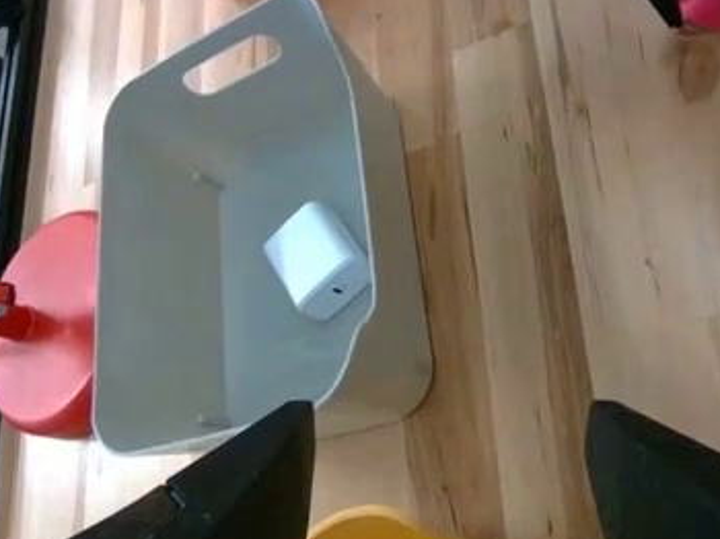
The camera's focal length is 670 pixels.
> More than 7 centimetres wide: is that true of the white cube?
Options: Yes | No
No
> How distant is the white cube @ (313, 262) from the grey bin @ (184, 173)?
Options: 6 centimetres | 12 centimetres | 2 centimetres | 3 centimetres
12 centimetres
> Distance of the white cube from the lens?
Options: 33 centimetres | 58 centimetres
33 centimetres
